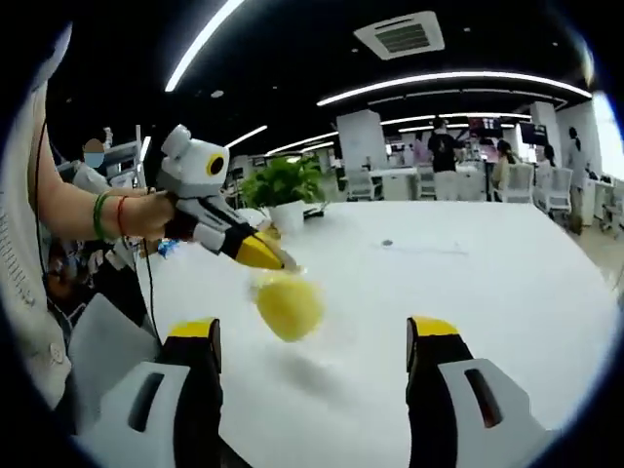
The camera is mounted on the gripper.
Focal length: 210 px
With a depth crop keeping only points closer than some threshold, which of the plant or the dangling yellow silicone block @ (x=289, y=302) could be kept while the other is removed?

the dangling yellow silicone block

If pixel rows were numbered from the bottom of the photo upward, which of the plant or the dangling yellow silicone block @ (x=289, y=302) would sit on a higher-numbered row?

the plant

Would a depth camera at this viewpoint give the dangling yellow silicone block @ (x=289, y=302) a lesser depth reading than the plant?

yes

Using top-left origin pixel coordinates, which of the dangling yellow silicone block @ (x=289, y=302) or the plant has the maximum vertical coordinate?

the dangling yellow silicone block

